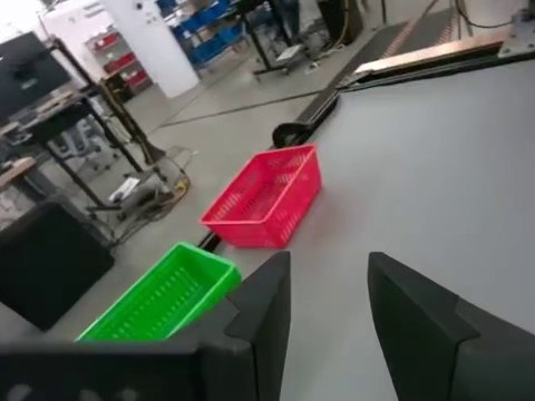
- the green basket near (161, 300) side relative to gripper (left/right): left
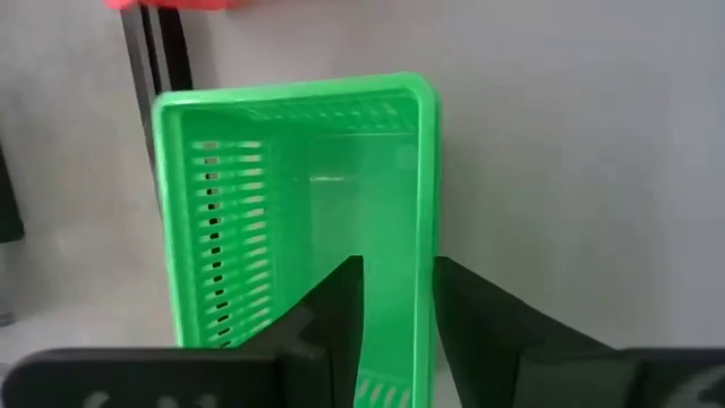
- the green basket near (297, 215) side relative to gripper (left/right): left
